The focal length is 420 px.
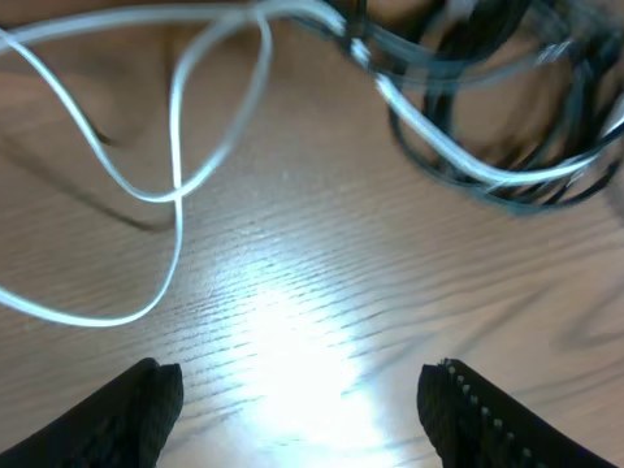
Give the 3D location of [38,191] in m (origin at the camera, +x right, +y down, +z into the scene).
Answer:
(-0.119, -0.018, 0.180)

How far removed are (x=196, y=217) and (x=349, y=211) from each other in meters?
0.075

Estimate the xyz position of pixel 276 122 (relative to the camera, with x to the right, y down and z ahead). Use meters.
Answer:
(-0.017, -0.051, 0.195)

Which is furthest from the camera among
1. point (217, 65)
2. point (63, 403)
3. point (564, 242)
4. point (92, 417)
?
point (564, 242)

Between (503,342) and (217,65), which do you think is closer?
(217,65)

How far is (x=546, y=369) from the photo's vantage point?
277 mm

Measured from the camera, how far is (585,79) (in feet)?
0.739

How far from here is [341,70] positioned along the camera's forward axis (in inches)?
7.69

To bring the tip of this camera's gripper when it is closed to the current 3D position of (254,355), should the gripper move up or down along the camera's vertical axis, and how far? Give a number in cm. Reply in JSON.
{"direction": "down", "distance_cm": 3.1}

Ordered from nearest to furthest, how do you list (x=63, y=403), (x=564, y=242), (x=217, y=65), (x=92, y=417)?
1. (x=92, y=417)
2. (x=217, y=65)
3. (x=63, y=403)
4. (x=564, y=242)

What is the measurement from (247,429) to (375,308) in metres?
0.100

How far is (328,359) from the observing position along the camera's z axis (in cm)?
23.7

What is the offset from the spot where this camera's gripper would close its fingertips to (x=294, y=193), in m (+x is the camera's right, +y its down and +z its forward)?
(-0.006, -0.054, 0.111)

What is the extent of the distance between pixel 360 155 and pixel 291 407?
14.6 cm

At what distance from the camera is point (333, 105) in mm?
199

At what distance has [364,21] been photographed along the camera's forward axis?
0.620 feet

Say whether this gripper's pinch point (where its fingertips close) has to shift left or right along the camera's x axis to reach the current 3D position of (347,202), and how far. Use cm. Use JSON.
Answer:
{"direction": "right", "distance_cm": 2.1}

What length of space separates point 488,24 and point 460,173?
0.072 meters

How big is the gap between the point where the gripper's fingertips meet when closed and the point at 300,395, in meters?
0.156

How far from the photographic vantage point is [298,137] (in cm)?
19.9

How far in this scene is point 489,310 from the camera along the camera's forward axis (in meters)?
0.253

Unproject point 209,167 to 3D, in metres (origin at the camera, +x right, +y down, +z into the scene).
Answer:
(-0.047, -0.031, 0.194)

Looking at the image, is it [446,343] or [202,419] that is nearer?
[202,419]

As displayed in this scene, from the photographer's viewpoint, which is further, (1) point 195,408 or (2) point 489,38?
(1) point 195,408

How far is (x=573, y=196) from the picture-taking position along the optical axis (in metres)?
0.244

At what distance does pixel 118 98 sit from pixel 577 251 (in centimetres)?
26.4

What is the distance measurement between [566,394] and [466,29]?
24.5 centimetres
